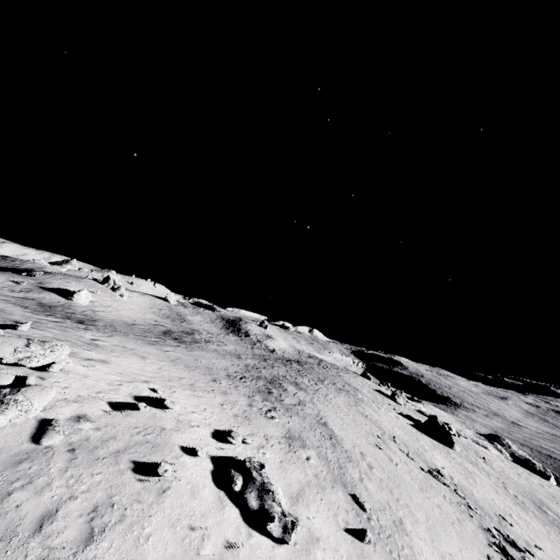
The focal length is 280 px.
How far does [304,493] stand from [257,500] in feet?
13.7

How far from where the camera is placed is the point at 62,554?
6305 millimetres

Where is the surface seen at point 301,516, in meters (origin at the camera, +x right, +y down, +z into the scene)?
(0.89, 9.84, 11.64)

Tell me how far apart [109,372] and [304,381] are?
28750 millimetres

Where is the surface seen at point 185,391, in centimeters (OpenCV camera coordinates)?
(-599, 711, 1784)

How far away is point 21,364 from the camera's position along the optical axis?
34.7 ft

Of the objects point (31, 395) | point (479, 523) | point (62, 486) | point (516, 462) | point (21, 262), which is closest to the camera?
point (62, 486)

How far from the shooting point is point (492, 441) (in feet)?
190

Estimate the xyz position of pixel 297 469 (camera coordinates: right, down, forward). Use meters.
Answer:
(0.91, 10.14, 14.98)

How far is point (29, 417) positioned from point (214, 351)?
33.0 m

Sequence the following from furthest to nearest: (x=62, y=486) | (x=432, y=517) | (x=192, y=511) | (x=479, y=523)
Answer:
(x=479, y=523) → (x=432, y=517) → (x=192, y=511) → (x=62, y=486)

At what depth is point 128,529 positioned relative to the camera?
7383 mm

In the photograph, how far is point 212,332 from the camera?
65500 millimetres

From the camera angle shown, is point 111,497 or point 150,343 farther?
point 150,343

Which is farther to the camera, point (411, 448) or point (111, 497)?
point (411, 448)

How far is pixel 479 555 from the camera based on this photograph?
1747 centimetres

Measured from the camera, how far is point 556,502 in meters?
36.3

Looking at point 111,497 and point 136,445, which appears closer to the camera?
point 111,497

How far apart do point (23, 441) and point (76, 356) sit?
674cm

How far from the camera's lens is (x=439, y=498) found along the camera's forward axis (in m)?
22.0

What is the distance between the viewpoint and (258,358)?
48.5 metres

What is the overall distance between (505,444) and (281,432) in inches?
2555

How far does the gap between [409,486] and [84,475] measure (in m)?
22.3
